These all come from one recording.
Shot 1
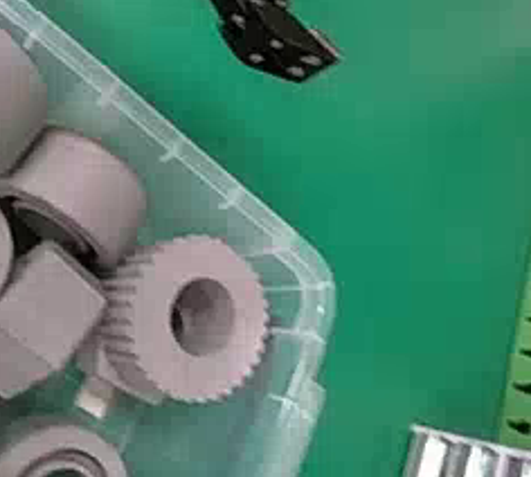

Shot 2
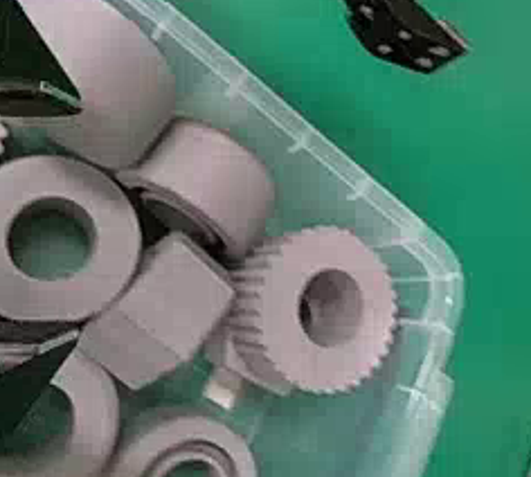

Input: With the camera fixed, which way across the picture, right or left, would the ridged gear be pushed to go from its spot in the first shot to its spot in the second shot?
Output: right
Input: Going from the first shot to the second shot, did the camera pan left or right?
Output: left
